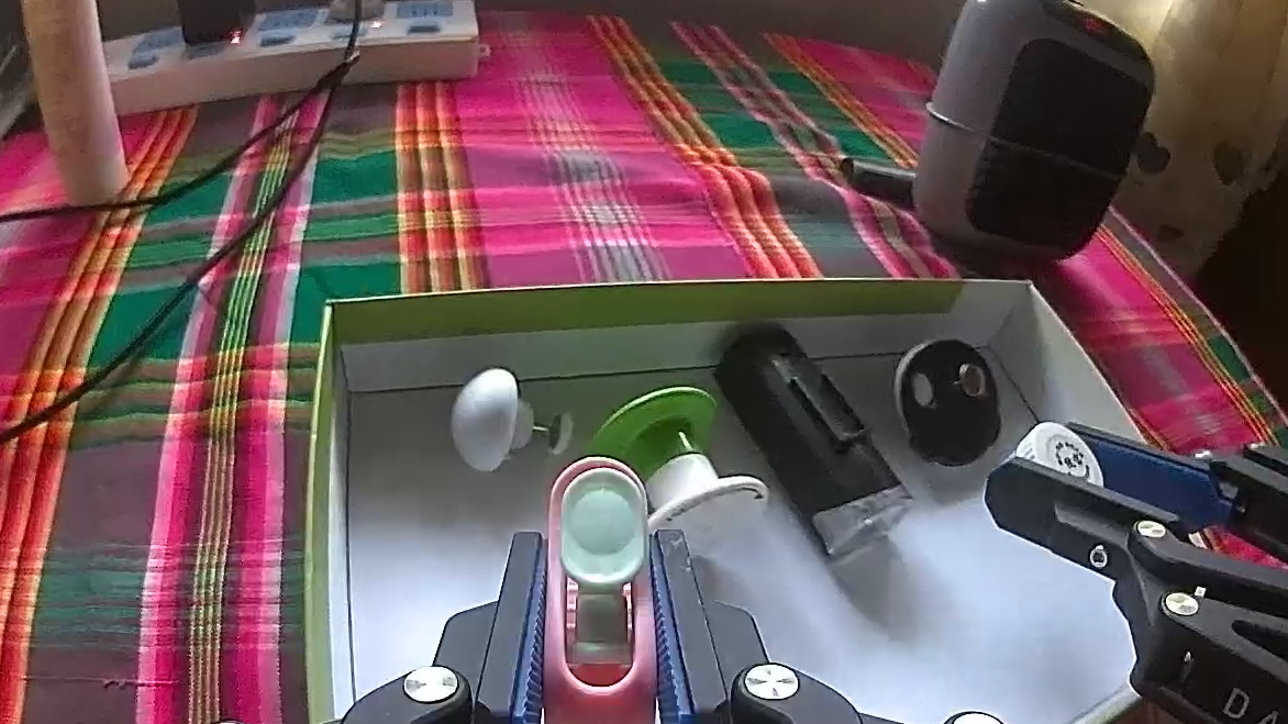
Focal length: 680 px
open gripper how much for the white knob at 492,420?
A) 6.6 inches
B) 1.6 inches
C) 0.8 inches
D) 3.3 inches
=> C
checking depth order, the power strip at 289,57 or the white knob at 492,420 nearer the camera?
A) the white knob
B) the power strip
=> A
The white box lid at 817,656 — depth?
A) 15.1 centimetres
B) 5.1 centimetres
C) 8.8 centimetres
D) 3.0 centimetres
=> A
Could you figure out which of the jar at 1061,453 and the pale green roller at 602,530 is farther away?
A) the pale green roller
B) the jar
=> B
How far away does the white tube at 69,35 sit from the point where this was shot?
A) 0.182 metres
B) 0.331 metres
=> A
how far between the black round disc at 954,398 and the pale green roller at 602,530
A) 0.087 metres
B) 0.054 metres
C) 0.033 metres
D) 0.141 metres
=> D
